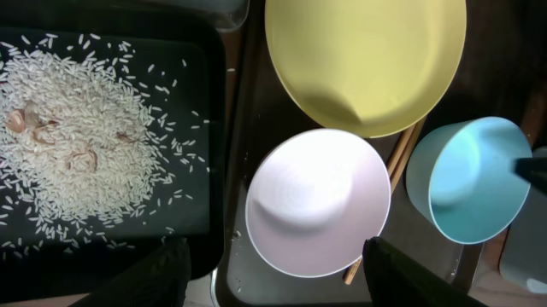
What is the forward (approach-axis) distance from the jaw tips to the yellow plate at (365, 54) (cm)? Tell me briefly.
19.3 cm more.

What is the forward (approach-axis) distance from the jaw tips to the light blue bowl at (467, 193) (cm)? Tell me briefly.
18.5 cm more.

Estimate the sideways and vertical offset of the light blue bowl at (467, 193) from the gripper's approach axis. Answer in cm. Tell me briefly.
The gripper should go 21.3 cm right and 10.1 cm down.

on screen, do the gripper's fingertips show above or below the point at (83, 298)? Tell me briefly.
The gripper's fingertips appear above the point at (83, 298) in the picture.

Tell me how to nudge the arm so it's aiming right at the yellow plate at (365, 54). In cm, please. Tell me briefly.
Shift 8.1 cm right and 4.4 cm up.

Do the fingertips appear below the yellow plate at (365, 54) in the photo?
Yes.

